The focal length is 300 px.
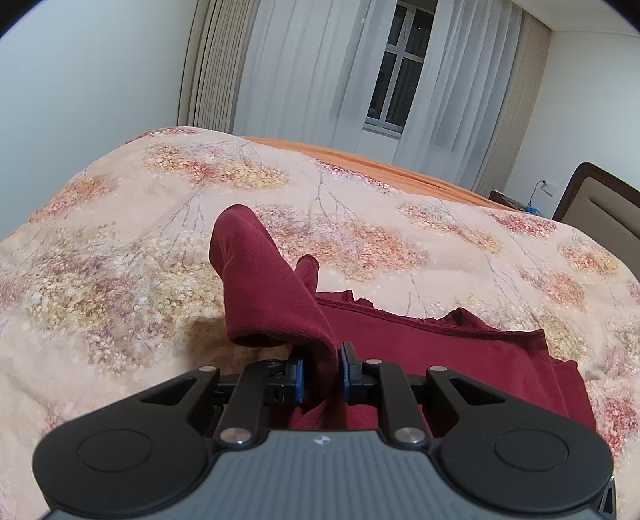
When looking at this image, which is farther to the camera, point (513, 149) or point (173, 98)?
point (513, 149)

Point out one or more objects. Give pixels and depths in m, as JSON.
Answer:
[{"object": "wall socket", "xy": [546, 186], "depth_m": 1.934}, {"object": "dark red garment", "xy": [276, 296], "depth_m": 0.141}, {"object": "floral bedspread", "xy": [120, 260], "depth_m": 0.292}]

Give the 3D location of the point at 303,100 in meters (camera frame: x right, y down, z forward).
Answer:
(-0.168, -1.531, 2.250)

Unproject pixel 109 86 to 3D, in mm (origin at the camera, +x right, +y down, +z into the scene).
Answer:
(-1276, -1141, 1141)

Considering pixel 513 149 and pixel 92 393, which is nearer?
pixel 92 393

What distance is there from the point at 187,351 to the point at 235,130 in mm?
2641

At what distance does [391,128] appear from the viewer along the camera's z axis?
2.763m

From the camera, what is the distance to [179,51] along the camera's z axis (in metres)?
1.708

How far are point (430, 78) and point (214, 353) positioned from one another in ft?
9.202

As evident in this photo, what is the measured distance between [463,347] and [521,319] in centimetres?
18.3

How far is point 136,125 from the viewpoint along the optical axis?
160.0 cm

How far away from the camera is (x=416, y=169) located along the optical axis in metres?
2.591

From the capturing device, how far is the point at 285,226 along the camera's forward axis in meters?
0.464

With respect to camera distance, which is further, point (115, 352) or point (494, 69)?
point (494, 69)

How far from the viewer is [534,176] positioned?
211.1cm

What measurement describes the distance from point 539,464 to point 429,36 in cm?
375.7

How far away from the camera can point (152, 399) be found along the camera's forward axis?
0.072 meters

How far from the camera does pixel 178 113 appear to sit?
215.7 cm
